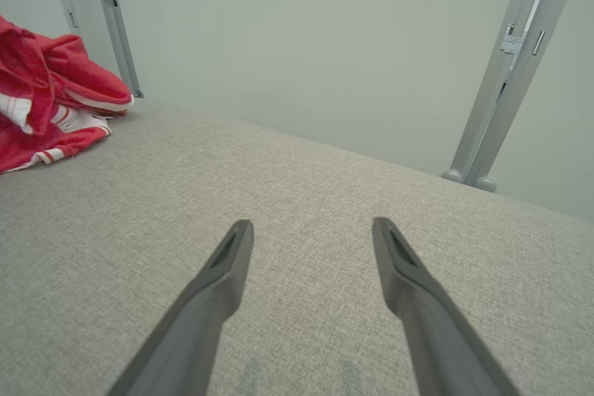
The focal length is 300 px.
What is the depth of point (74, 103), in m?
0.362
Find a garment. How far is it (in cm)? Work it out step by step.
Pixel: (19, 97)
Edge pixels: (3, 18), (26, 166)
Apparent size = sqrt((26 - 3)^2 + (166 - 18)^2) = 150 px
Real size ≈ 15.3 cm
Distance from the camera = focal length * real size / apparent size = 300 * 15.3 / 150 = 30.6 cm
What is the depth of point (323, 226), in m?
0.235
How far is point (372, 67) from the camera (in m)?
0.597
